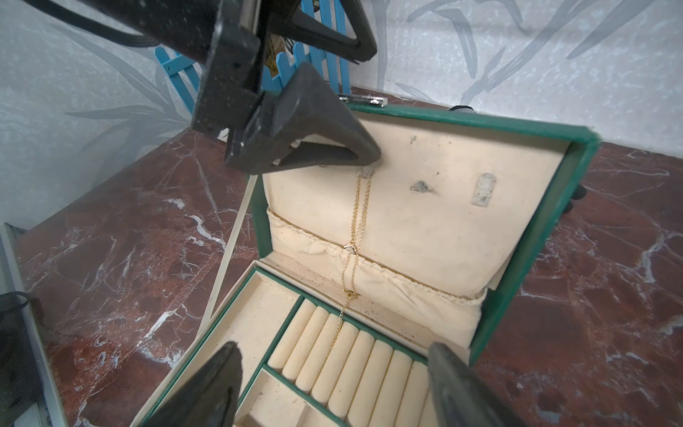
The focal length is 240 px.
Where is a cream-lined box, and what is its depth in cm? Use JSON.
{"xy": [473, 180], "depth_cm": 14.4}
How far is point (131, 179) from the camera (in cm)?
50.7
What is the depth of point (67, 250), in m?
0.413
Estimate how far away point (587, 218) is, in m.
0.313
